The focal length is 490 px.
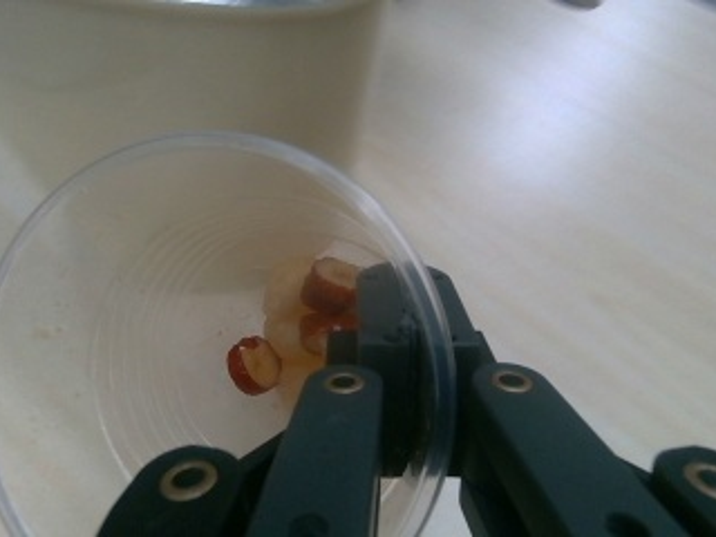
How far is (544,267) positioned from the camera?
263 mm

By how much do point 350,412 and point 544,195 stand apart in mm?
259

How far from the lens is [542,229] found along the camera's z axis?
0.28 meters

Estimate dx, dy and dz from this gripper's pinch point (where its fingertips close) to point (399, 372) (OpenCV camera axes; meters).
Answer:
(-0.001, 0.010, -0.033)

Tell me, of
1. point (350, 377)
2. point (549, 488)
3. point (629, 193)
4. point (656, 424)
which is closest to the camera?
point (549, 488)

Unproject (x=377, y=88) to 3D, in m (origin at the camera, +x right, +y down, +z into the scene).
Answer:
(0.012, -0.116, 0.313)

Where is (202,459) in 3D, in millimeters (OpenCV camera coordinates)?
(-19, 23, 59)

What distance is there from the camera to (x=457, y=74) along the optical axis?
0.33 metres

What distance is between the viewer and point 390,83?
12.48 inches

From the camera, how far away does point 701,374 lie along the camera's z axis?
0.24 meters

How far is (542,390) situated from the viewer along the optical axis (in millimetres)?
69

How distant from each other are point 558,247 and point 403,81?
14.6cm

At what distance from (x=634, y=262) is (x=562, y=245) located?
4.2cm

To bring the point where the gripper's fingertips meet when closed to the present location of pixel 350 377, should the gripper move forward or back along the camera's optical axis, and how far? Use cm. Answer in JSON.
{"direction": "back", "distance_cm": 4.0}

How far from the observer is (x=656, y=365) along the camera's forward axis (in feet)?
0.79

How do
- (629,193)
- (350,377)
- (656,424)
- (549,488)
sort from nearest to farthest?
(549,488) < (350,377) < (656,424) < (629,193)

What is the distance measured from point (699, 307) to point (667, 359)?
4.3cm

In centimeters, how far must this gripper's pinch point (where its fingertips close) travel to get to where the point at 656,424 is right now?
18.5

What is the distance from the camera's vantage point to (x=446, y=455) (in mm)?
76

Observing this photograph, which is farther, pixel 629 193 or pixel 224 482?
pixel 629 193

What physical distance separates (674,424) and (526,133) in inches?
7.32

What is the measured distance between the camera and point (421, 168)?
0.939 ft

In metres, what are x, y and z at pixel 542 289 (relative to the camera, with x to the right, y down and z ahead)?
(0.096, 0.011, 0.255)

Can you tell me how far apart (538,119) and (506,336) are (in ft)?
0.53

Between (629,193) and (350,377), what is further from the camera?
(629,193)

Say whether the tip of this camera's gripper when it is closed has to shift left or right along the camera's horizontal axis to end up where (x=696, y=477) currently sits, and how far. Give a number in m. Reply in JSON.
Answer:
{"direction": "right", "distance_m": 0.031}

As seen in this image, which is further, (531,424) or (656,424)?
(656,424)
